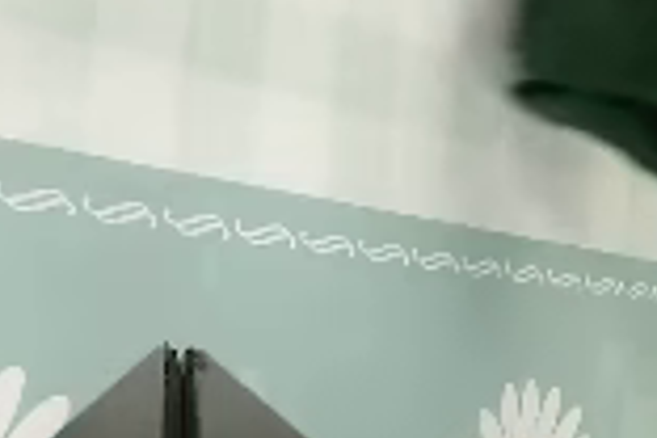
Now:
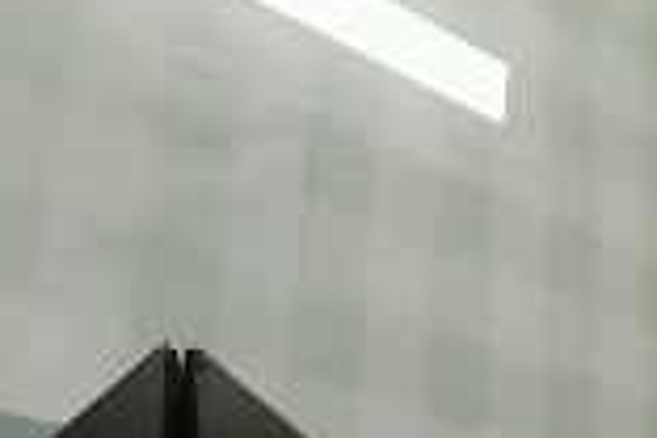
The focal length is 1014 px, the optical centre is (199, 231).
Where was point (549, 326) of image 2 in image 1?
[462, 20]
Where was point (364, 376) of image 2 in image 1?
[266, 74]
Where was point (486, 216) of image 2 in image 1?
out of view
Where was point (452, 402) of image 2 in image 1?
[359, 101]
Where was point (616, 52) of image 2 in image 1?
out of view
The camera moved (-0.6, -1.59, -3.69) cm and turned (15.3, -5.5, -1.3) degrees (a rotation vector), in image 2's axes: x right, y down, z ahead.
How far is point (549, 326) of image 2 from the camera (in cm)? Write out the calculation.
Match in image 1: (462, 20)
Lens distortion: small
With the camera's turn undone = (462, 20) rotated by (-15.3, 5.5, 1.3) degrees = (565, 299)
Parallax in y = 299 - 326 = -27 px
Pixels from centre = 299 - 231 = 68 px
Depth = (focal length * move down - pixels from centre * move ahead) / parallax = (1014 * (-1.59) - 68 * (-3.69)) / (-27) = (-1612.26 - (-250.92)) / (-27) = -1361.34 / (-27) = 50.4 cm
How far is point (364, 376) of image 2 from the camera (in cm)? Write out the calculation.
Match in image 1: (266, 74)
Lens distortion: small
With the camera's turn undone = (266, 74) rotated by (-15.3, 5.5, 1.3) degrees = (365, 349)
Parallax in y = 349 - 376 = -27 px
Pixels from centre = 349 - 231 = 118 px
Depth = (focal length * move down - pixels from centre * move ahead) / parallax = (1014 * (-1.59) - 118 * (-3.69)) / (-27) = (-1612.26 - (-435.42)) / (-27) = -1176.84 / (-27) = 43.6 cm
